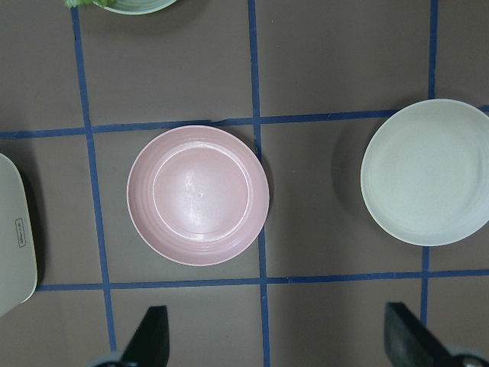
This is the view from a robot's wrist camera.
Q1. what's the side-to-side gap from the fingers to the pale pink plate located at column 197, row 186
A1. left: 8.7 centimeters

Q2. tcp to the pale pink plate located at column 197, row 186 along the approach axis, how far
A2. 36.5 centimeters

